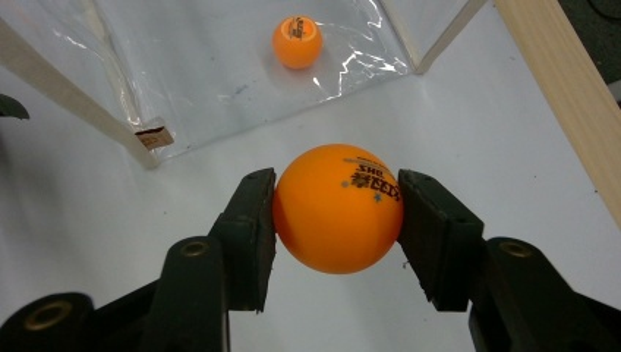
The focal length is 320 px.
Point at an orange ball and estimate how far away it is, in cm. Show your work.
Location: (296, 38)
Edges: (273, 42), (321, 42)
Size in the image = 321 − 273 = 48 px
Real size ≈ 3.8 cm
Distance = focal length × real size ÷ size in the image = 320 × 3.8 ÷ 48 = 25.3 cm
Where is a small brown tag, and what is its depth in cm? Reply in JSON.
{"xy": [155, 137], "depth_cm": 20.3}
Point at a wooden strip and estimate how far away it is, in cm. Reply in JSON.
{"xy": [567, 77], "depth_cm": 32.9}
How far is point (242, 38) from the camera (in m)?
0.273
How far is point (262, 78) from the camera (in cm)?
26.8
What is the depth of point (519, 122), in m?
0.289
